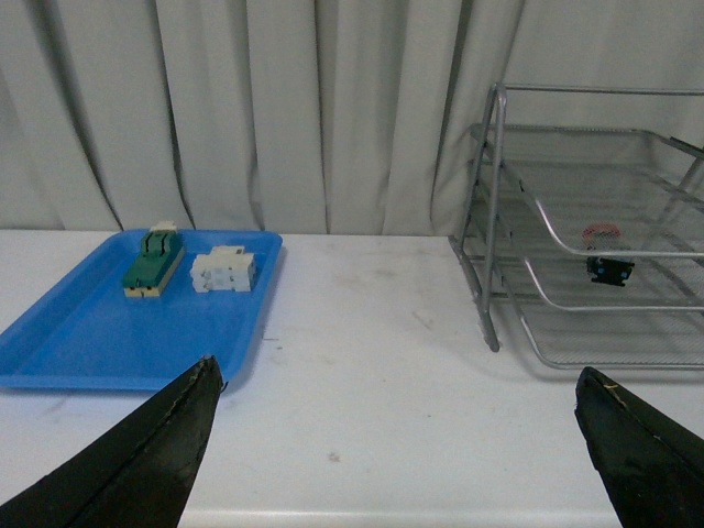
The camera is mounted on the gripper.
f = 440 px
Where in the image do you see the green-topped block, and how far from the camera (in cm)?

152,262, 59.1 centimetres

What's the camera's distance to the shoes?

shoes not visible

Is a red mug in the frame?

no

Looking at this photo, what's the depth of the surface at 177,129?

62.6 centimetres

